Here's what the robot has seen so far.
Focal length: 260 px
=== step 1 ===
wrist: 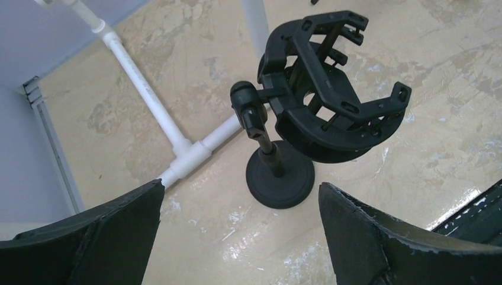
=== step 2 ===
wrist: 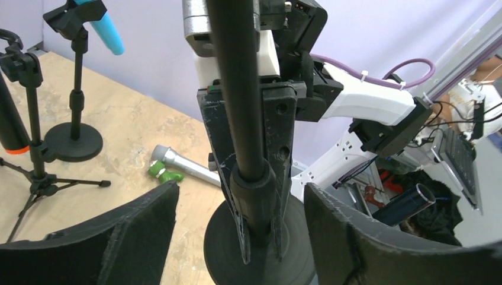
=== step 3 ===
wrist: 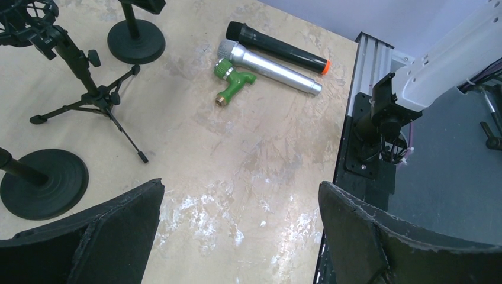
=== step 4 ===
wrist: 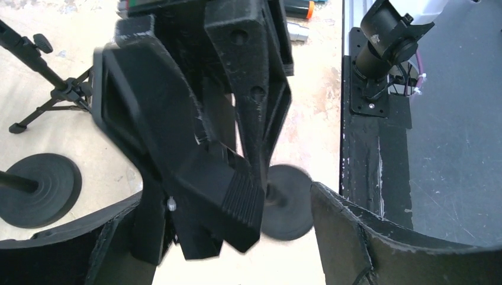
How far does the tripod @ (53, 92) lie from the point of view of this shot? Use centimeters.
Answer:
36.2 centimetres
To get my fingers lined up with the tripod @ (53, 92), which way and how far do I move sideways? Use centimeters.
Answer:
left: 28.1 centimetres
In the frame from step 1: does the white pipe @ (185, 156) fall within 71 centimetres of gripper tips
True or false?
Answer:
true
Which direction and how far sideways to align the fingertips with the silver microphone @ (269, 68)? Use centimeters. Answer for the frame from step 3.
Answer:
right: 4.0 centimetres
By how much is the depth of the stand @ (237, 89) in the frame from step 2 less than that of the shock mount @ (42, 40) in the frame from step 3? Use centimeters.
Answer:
19.2 centimetres
